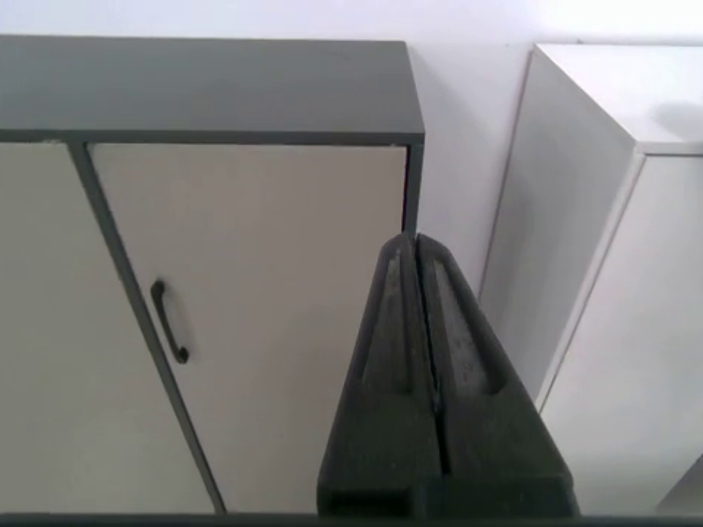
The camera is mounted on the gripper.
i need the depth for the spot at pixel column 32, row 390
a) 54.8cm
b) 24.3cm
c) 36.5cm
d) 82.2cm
a)
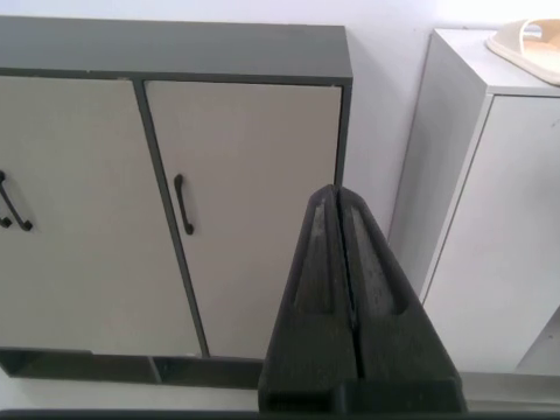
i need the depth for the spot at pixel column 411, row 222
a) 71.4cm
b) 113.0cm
a)
